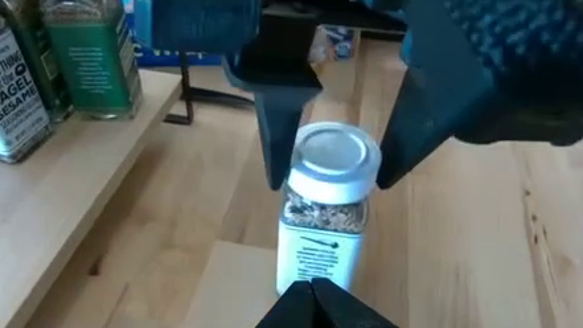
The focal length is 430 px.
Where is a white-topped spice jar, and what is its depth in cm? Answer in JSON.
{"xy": [336, 160], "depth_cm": 18.9}
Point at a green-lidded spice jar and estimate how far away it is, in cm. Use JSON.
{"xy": [81, 3], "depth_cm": 24.7}
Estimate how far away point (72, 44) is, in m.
0.265
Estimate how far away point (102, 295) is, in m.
0.267
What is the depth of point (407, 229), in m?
0.306
